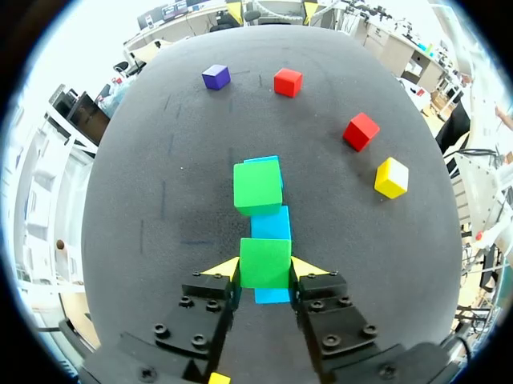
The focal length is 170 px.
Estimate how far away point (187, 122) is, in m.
0.202
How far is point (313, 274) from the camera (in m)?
0.080
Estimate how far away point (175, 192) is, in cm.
17.1
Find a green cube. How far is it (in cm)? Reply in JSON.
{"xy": [264, 258], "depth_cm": 9.7}
